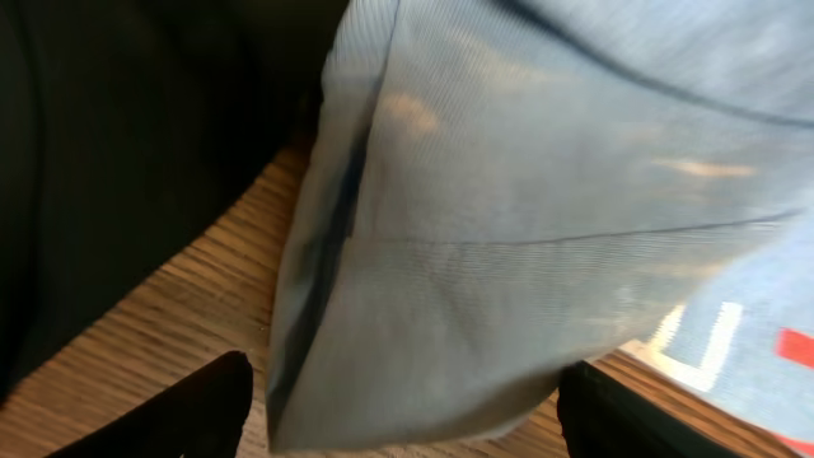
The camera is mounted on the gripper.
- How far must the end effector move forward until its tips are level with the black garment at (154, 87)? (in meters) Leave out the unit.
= 0.018
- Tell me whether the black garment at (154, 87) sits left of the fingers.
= Yes
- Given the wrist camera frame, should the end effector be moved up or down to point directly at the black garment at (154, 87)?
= up
